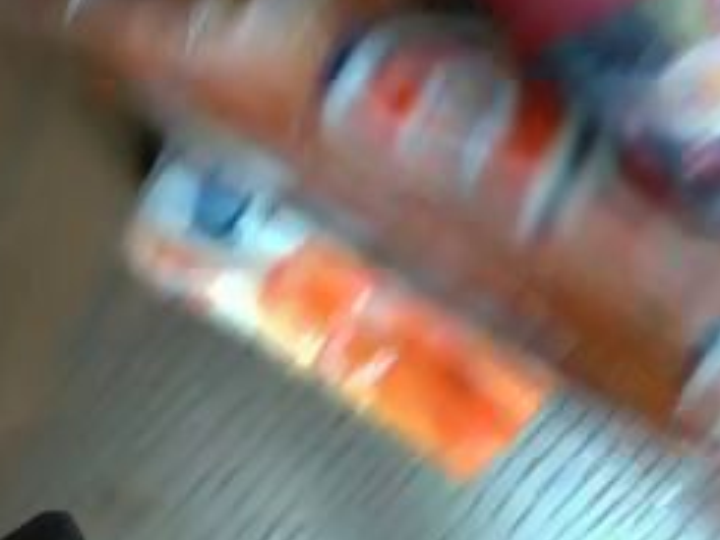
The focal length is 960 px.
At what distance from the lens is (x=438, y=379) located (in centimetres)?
16.5

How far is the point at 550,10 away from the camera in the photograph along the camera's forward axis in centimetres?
11.8

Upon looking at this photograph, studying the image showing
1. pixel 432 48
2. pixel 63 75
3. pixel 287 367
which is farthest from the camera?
pixel 287 367

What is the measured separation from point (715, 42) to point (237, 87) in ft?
0.20

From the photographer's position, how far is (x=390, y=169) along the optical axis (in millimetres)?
127

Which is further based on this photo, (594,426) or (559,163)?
(594,426)

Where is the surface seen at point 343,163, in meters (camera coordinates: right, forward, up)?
(-0.002, 0.128, 0.014)

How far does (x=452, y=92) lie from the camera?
0.12 meters

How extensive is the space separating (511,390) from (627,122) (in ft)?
0.20

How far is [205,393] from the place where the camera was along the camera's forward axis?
0.627 ft

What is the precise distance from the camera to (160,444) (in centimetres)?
19.4

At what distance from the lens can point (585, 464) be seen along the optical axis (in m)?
0.20

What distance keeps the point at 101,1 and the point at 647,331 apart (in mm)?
85

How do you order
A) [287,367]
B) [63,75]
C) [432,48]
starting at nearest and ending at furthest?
[432,48]
[63,75]
[287,367]

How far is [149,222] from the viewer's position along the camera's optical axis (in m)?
0.15

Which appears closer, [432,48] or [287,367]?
[432,48]

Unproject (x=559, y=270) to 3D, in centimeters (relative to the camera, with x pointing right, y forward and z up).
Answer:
(2.8, 13.0, 0.0)

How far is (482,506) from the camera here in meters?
0.20

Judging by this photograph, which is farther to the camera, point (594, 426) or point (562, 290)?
point (594, 426)

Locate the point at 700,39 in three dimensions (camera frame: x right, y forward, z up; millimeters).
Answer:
(43, 115, 29)

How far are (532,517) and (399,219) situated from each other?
0.10 metres

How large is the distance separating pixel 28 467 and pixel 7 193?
0.178 feet
